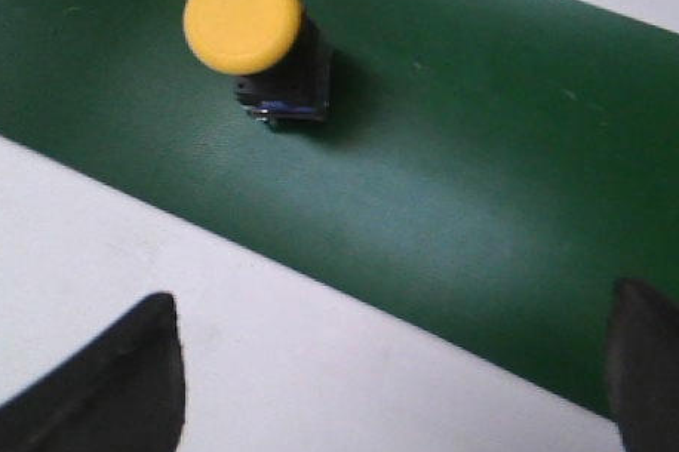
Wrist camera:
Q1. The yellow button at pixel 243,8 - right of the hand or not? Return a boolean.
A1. false

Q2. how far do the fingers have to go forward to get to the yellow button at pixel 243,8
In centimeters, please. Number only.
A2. 11.6

